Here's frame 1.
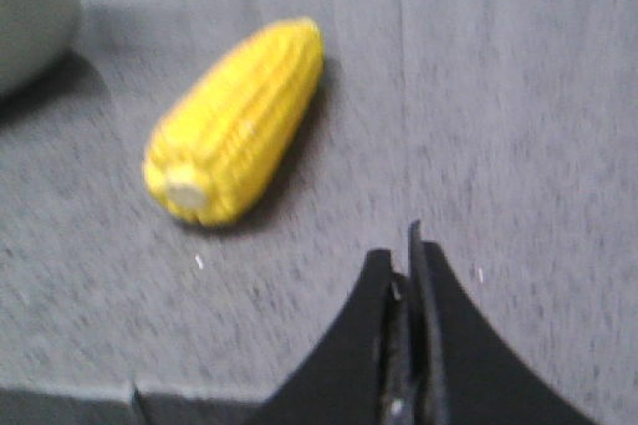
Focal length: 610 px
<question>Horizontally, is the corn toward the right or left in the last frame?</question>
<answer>left</answer>
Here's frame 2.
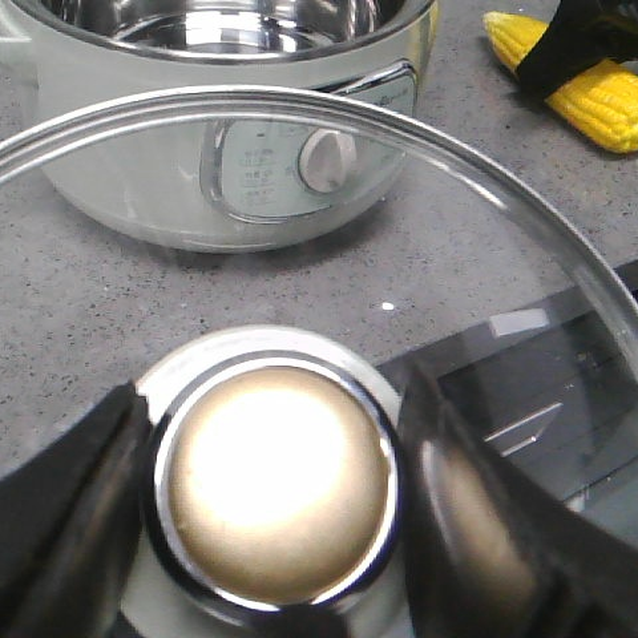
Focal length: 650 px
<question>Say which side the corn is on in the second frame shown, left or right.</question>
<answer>right</answer>
